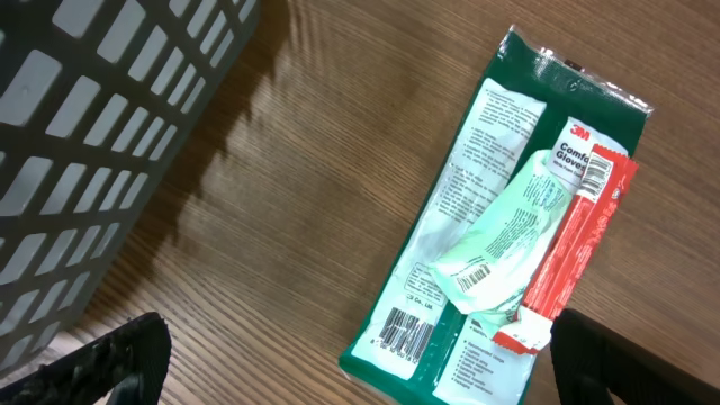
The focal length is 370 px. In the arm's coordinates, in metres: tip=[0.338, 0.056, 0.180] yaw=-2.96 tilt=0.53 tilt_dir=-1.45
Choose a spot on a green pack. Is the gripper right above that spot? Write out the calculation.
Green pack: at (423, 354)
Going straight down, the gripper lands at: (351, 264)
Gap right in the picture ≈ 0.054 m
Gap up in the picture ≈ -0.065 m
Picture right, in the arm's axes = (cos(yaw), sin(yaw)) = (cos(-2.96), sin(-2.96)) = (-0.984, -0.181)
Picture up, in the arm's axes = (-sin(yaw), cos(yaw)) = (0.181, -0.984)
Move = gap right × picture right + gap up × picture up = 0.054 × (-0.984, -0.181) + (-0.065) × (0.181, -0.984) = (-0.065, 0.054) m
Target = tip + move = (0.338, 0.056) + (-0.065, 0.054) = (0.273, 0.110) m
Distance to move = √((-0.065)² + 0.054²) = 0.085 m
Lined up (within 0.02 m)? 0.085 ≥ 0.02, so no
